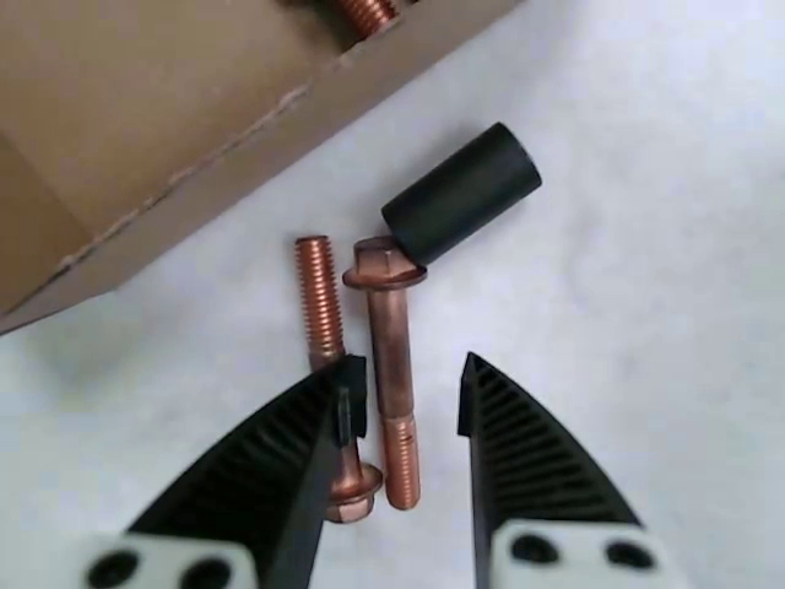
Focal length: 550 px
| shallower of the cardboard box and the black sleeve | The black sleeve |
